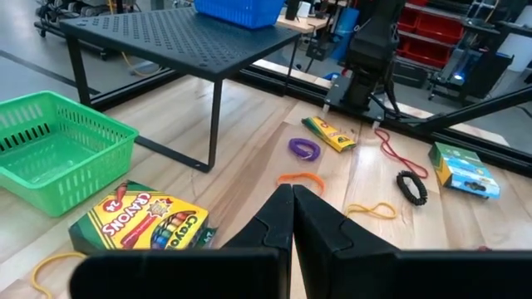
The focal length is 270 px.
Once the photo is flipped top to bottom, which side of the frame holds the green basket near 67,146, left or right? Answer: left
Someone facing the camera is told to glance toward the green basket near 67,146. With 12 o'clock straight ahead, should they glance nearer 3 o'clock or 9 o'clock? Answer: 3 o'clock
